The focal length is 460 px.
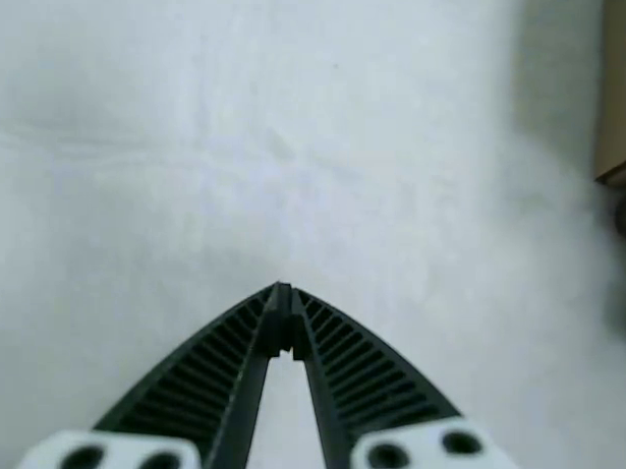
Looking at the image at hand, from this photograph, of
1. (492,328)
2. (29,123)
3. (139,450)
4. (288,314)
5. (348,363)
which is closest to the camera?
(139,450)

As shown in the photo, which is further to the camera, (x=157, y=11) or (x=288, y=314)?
(x=157, y=11)

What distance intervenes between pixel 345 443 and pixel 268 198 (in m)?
0.101

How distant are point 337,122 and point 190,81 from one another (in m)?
0.059

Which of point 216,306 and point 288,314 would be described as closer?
point 288,314

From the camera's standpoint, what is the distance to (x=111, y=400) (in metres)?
0.150

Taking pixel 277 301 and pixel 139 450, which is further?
pixel 277 301

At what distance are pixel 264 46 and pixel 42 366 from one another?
0.139m

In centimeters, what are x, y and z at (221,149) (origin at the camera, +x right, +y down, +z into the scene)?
(-3.4, -3.1, 16.9)

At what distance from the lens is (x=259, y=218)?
162mm

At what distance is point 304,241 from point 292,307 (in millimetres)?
40

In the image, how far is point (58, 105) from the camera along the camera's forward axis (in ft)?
0.580

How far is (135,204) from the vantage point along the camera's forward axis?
0.543 feet

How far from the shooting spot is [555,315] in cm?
15.0

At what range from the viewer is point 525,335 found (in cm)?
14.9

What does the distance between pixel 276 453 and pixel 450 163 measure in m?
0.113

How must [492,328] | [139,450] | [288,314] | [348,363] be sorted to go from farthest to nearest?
[492,328] > [288,314] > [348,363] > [139,450]

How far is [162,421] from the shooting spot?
0.083 metres

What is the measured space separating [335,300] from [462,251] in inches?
1.82

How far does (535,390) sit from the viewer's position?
14.5 centimetres

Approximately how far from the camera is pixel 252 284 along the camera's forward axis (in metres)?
0.157

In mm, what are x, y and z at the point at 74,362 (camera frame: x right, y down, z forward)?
(-79, 43, 154)

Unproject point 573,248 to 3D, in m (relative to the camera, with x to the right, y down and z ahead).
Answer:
(0.087, 0.005, 0.154)
